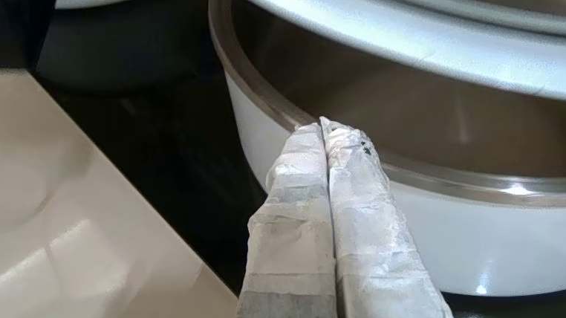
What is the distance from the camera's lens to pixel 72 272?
29.3cm

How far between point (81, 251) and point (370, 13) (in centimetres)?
23.7

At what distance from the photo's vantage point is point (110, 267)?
0.292 metres

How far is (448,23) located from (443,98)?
8.24 inches

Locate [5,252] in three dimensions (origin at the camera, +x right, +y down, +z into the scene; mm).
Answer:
(-180, 61, 307)

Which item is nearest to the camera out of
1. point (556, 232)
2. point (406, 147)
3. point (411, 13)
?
point (411, 13)

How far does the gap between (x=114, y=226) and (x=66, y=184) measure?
2.34 inches

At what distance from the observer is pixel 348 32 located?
16.1 centimetres

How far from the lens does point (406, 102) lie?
0.360 m

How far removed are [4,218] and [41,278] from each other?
0.064 metres

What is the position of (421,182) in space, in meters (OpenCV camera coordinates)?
(0.055, 0.009, 0.190)

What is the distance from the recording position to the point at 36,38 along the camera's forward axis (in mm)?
198

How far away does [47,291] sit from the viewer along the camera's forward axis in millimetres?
285

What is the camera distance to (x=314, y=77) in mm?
363

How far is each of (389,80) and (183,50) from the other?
19.1 cm

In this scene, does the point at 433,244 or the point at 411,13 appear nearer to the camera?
the point at 411,13

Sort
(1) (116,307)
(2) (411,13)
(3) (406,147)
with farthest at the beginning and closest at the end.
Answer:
(3) (406,147) → (1) (116,307) → (2) (411,13)

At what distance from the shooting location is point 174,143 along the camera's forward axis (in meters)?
0.359

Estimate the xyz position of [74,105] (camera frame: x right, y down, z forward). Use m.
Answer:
(-0.173, -0.044, 0.397)

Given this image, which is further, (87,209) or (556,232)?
(87,209)

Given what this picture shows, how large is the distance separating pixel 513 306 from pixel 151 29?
0.386 meters

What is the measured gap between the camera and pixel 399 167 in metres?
0.191

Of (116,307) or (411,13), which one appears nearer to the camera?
(411,13)
